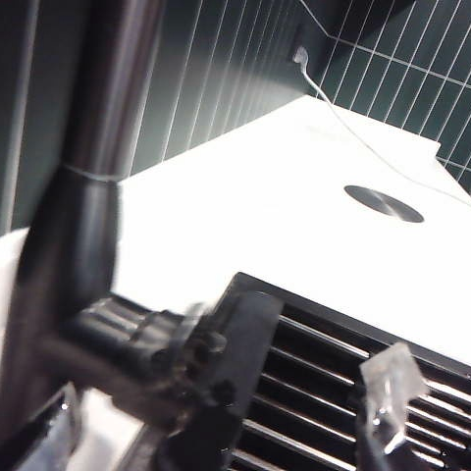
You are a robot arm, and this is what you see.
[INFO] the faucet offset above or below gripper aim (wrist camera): 1.3 centimetres up.
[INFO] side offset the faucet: 5.0 centimetres to the left.
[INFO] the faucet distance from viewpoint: 16.3 centimetres.
